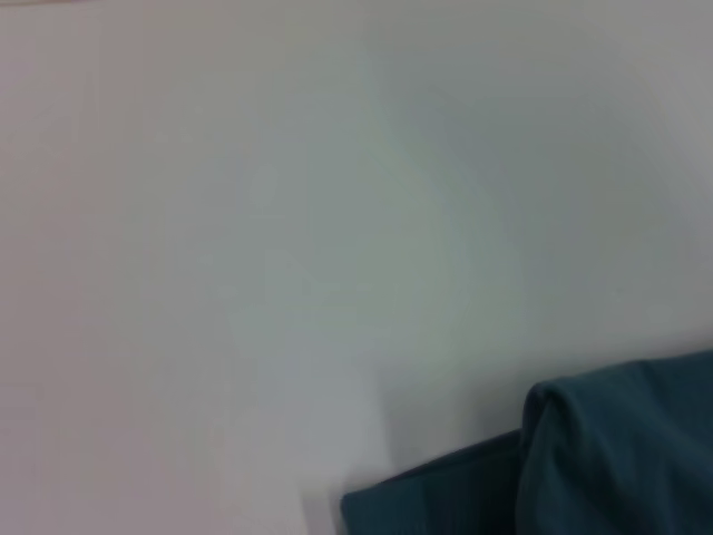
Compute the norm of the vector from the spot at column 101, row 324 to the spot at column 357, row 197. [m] 0.10
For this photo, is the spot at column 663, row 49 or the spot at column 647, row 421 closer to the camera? spot at column 647, row 421
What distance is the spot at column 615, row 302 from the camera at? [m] 0.26
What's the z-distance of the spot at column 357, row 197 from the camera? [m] 0.26
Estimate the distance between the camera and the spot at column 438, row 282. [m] 0.25
